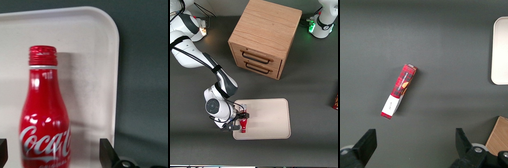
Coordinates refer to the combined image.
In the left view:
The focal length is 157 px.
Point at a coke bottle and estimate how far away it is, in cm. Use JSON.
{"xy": [45, 128], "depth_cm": 14.1}
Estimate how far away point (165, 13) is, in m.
0.156
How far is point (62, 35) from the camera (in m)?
0.180
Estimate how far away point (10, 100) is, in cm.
20.3
